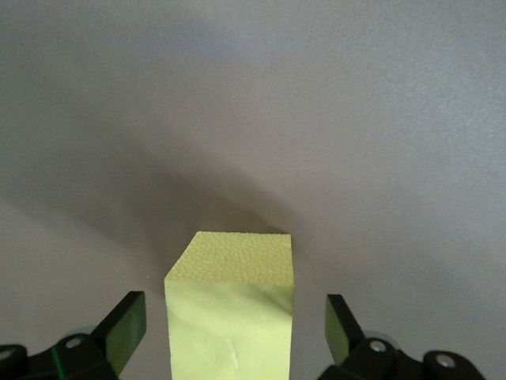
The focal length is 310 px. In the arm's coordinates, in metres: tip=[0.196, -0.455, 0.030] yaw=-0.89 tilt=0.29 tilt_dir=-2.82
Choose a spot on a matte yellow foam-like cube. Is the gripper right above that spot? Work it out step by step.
Matte yellow foam-like cube: pixel (229, 286)
Going straight down, the gripper lands at: (236, 309)
Error right in the image ~ 0.002 m
Error up in the image ~ 0.029 m
Image right, in the arm's axes = (cos(yaw), sin(yaw)) = (cos(-0.89), sin(-0.89)) = (0.629, -0.777)
Image up, in the arm's axes = (-sin(yaw), cos(yaw)) = (0.777, 0.629)
Move = error right * image right + error up * image up = 0.002 * (0.629, -0.777) + 0.029 * (0.777, 0.629) = (0.024, 0.017) m
Goal = tip + move = (0.196, -0.455) + (0.024, 0.017) = (0.220, -0.438) m
Length of the move = sqrt(0.024**2 + 0.017**2) = 0.029 m
Lined up (within 0.02 m)? 0.029 >= 0.02, so no
